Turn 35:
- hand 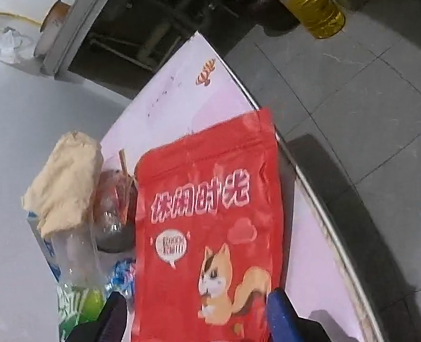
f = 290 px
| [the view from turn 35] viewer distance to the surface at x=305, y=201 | 17 cm. |
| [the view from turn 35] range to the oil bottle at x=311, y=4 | 85 cm. |
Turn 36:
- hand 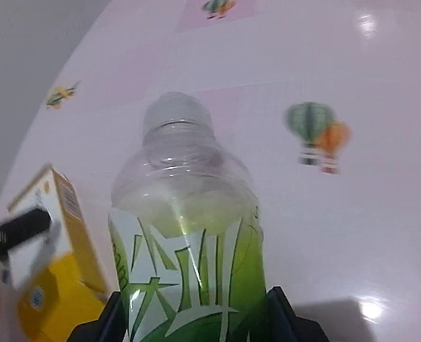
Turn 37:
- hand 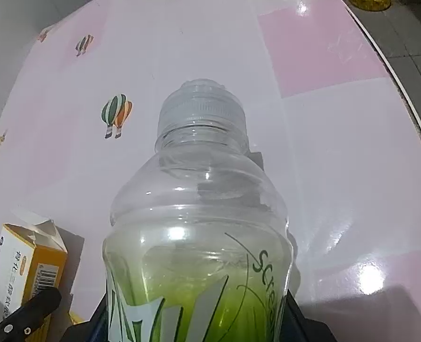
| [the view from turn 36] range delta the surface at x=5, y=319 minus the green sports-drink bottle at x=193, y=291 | 12 cm. |
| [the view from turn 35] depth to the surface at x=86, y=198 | 26 cm. |
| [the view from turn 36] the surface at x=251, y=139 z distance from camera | 20 cm. |
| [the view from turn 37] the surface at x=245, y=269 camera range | 8 cm. |
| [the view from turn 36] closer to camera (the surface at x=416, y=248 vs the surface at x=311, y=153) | The surface at x=416, y=248. |
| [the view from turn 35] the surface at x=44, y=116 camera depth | 93 cm. |
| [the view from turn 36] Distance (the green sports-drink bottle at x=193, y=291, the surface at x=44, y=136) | 33 cm. |
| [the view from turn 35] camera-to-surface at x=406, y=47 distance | 65 cm. |
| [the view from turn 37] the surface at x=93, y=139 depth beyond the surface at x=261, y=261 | 17 cm. |
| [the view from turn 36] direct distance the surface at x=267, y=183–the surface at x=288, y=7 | 21 cm. |
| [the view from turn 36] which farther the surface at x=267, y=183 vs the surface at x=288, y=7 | The surface at x=288, y=7. |
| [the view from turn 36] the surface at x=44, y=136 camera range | 33 cm. |
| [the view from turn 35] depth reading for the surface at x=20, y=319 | 47 cm. |
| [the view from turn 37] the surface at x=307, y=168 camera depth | 15 cm. |
